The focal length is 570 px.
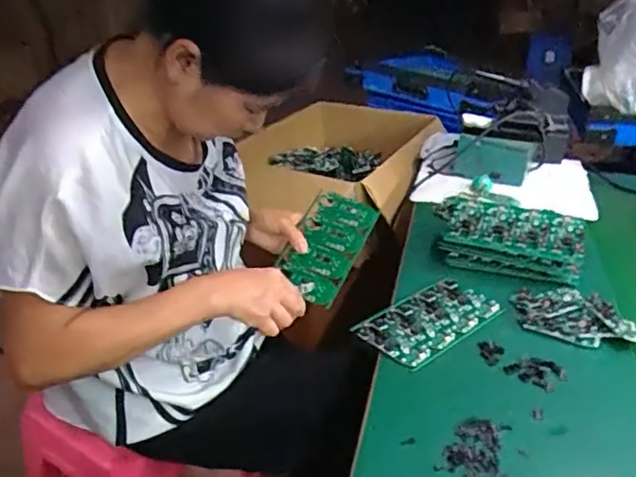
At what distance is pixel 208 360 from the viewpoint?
827mm

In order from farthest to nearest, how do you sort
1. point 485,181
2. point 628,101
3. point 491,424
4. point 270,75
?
point 628,101 > point 485,181 > point 270,75 > point 491,424

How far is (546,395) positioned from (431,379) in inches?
4.97

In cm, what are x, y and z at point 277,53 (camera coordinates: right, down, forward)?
(-4.6, -21.3, 65.7)

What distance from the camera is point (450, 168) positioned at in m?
1.210

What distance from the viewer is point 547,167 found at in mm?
1186

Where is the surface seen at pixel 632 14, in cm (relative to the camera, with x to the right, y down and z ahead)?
(76.8, -54.6, 139.4)

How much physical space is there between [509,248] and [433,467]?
0.406 metres

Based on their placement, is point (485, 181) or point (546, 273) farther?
point (485, 181)

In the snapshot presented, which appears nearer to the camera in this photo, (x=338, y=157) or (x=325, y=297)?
(x=325, y=297)

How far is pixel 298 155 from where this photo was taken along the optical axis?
1.526 metres

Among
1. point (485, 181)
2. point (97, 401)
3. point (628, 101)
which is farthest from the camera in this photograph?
point (628, 101)

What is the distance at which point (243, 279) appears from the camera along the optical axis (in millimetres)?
723

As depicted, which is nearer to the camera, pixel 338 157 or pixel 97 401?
pixel 97 401

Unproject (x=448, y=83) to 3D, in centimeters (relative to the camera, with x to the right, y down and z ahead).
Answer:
(35.3, -42.0, 154.9)

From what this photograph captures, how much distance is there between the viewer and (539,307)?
75.8cm

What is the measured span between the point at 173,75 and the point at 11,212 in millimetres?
237

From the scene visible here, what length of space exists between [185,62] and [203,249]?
9.33 inches

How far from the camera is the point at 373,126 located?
1654 mm

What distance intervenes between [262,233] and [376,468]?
0.451 meters

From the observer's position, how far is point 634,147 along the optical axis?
1414 millimetres

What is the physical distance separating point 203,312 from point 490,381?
0.356 metres

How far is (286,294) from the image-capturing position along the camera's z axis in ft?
2.398
